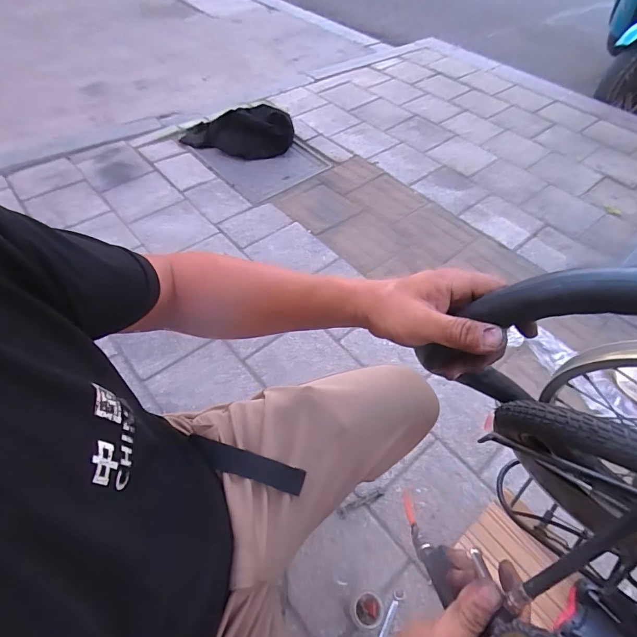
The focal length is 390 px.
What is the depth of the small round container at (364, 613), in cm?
74.6
